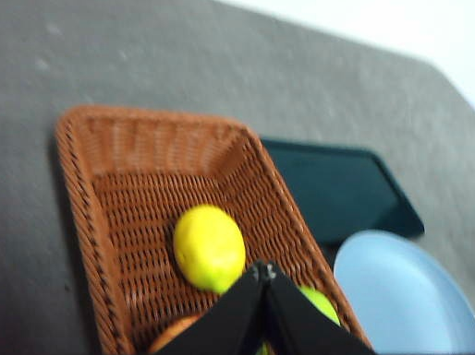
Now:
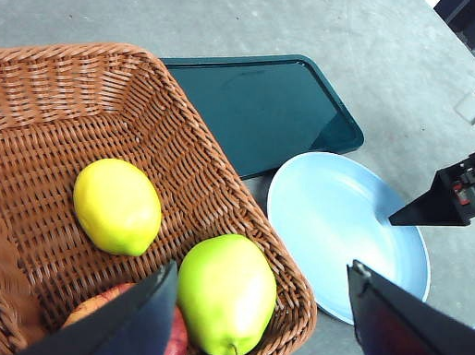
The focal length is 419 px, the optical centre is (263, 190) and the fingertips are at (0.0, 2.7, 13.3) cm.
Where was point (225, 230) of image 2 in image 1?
[296, 285]
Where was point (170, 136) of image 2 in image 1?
[256, 198]
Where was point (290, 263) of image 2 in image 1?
[357, 326]
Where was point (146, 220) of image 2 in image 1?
[233, 263]
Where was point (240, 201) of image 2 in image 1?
[313, 261]
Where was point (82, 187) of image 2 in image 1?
[186, 226]
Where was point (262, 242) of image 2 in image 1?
[331, 300]
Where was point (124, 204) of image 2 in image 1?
[218, 244]
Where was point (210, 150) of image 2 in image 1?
[291, 214]
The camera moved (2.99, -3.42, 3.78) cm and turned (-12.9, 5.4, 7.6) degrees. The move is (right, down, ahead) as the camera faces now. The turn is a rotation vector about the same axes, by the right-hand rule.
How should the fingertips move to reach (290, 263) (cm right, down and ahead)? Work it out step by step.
Same point in image 1: (357, 326)
Lens distortion: small
Corrected for the turn = (357, 326) rotated by (12.9, -5.4, -7.6) degrees = (323, 216)
Disparity in y = 216 − 263 = -47 px
Pixels from centre = 216 − 190 = 26 px
Depth = (focal length × move down − pixels from centre × move ahead) / disparity = (419 × (-3.42) − 26 × 3.78) / (-47) = (-1432.98 − 98.28) / (-47) = -1531.26 / (-47) = 32.6 cm
Right of the camera = (x − centre x) × depth / focal length = (290 − 263) × 32.6 / 419 = 2.1 cm
Down from the camera = (y − centre y) × depth / focal length = (263 − 190) × 32.6 / 419 = 5.7 cm
From the fingertips = (right, down, depth) − fingertips = (2.1, 5.7, 32.6) − (0.0, 2.7, 13.3) = (2.1, 3.0, 19.3) cm
If I closed now, would that point be between the fingertips? no
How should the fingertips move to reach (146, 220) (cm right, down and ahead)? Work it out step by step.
Same point in image 1: (233, 263)
Lens distortion: small
Corrected for the turn = (233, 263) rotated by (12.9, -5.4, -7.6) degrees = (197, 174)
Disparity in x = 197 − 146 = 51 px
Pixels from centre = 197 − 263 = -66 px
Depth = (focal length × move right − pixels from centre × move ahead) / disparity = (419 × 2.99 − (-66) × 3.78) / 51 = (1252.81 − (-249.48)) / 51 = 1502.29 / 51 = 29.5 cm
Right of the camera = (x − centre x) × depth / focal length = (146 − 263) × 29.5 / 419 = -8.2 cm
Down from the camera = (y − centre y) × depth / focal length = (220 − 190) × 29.5 / 419 = 2.1 cm
From the fingertips = (right, down, depth) − fingertips = (-8.2, 2.1, 29.5) − (0.0, 2.7, 13.3) = (-8.2, -0.6, 16.2) cm
If I closed now, would that point be between the fingertips? no
